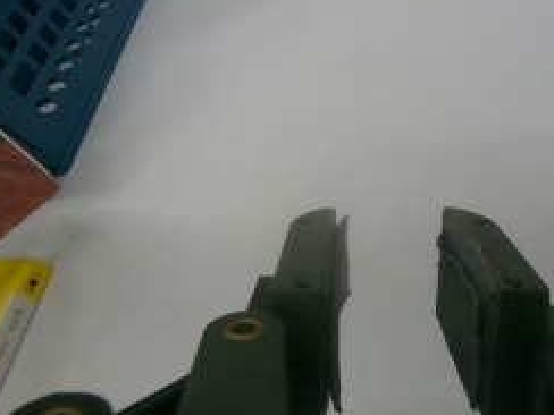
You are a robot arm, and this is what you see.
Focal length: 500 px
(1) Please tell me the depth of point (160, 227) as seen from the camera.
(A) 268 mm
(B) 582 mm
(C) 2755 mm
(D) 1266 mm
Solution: A
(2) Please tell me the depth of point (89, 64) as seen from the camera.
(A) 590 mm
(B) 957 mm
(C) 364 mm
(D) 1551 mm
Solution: C
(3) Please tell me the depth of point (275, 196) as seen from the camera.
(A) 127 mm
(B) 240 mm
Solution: B
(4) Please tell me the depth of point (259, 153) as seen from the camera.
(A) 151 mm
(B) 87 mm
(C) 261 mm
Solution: C
